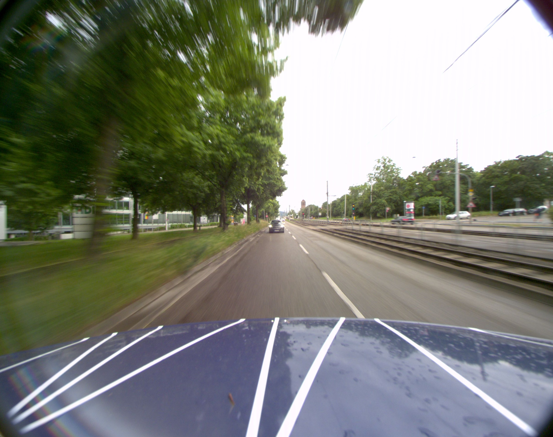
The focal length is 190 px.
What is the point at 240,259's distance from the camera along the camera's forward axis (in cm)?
827

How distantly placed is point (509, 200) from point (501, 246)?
57.3 metres

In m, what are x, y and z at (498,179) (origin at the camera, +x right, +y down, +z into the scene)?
(51.26, -9.46, 45.07)

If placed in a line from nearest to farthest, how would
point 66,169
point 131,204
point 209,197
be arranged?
point 66,169 < point 209,197 < point 131,204

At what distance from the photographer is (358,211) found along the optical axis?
2506 inches

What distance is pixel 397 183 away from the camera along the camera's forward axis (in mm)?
59760

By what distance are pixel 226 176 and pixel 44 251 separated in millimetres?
10779

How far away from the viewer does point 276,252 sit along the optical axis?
8.73 m

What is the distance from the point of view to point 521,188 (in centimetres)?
4449

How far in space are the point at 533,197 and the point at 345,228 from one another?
49671 millimetres

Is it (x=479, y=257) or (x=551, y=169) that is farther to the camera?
(x=551, y=169)

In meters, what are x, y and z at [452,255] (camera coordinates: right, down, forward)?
(6.87, 1.35, 7.64)

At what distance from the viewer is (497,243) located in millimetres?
8778

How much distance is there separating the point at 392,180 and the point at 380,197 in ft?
32.0

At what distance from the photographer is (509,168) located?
4554 cm

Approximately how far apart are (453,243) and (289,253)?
7756mm

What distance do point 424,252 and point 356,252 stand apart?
2.88 m

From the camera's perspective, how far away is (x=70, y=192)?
1243cm

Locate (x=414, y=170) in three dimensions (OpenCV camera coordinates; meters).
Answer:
(36.83, -13.50, 52.13)

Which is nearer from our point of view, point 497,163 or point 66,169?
point 66,169

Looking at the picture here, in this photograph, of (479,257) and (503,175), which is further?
(503,175)

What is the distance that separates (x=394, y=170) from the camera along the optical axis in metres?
58.0

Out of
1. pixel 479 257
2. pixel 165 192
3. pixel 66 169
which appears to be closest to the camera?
pixel 479 257
